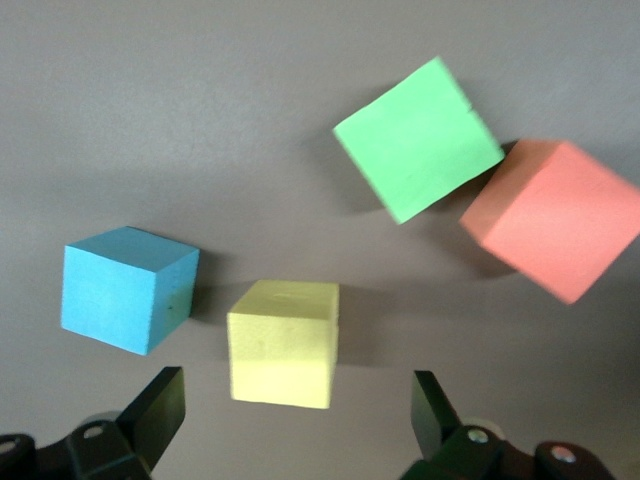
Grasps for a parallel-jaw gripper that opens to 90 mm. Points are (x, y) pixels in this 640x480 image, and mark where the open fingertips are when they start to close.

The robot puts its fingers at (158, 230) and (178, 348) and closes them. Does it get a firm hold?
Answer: Yes

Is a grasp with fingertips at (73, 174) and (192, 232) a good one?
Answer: No

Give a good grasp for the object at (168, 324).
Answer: [[87, 223], [196, 287]]

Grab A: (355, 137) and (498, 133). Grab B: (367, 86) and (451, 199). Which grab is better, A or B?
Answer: B

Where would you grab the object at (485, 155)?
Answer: [[352, 184], [476, 99]]

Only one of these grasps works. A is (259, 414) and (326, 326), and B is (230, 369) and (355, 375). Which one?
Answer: B

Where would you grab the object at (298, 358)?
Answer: [[227, 339], [356, 352]]

